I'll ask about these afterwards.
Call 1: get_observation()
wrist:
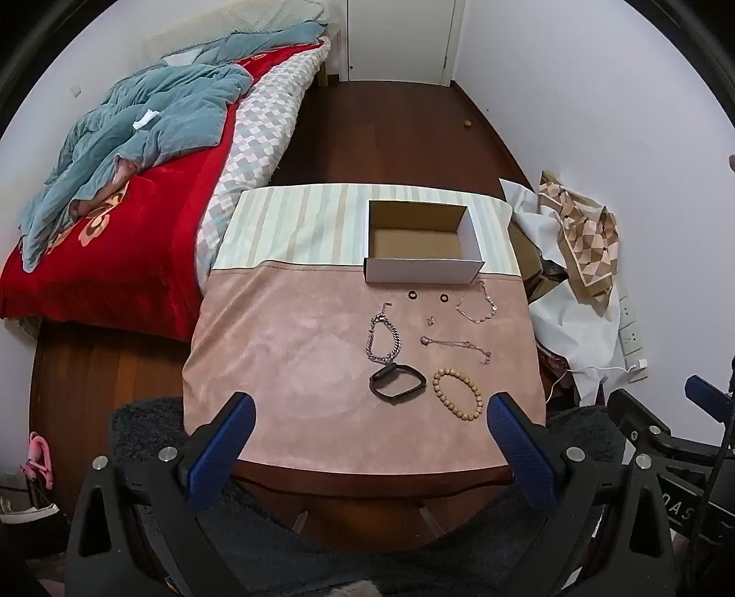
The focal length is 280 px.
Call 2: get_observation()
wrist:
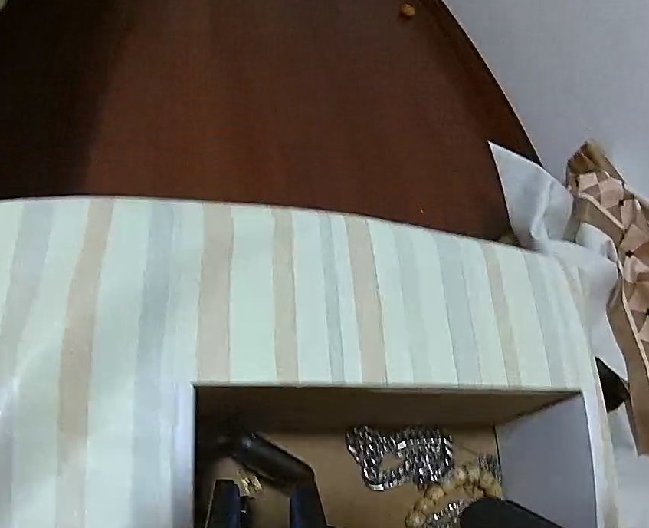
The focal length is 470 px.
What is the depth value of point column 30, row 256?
around 21.2 cm

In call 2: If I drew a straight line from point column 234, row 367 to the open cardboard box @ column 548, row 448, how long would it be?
around 16.2 cm

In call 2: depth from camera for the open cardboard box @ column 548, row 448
around 20.2 cm

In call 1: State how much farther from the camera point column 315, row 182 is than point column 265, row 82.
around 40.2 cm

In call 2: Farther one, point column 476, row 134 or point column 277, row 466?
point column 476, row 134

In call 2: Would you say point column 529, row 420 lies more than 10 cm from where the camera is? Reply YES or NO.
YES

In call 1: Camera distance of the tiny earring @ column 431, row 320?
around 43.0 cm

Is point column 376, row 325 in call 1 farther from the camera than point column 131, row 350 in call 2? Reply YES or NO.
YES

